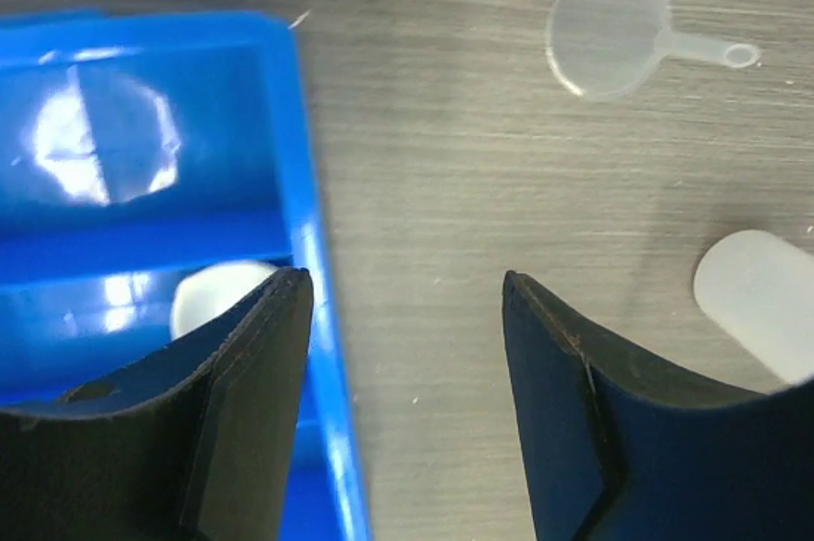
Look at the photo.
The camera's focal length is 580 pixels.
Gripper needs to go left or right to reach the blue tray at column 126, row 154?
left
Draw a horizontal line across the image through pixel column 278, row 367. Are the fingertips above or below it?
above
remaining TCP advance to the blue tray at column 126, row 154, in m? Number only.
0.109
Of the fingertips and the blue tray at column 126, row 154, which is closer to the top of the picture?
the blue tray at column 126, row 154
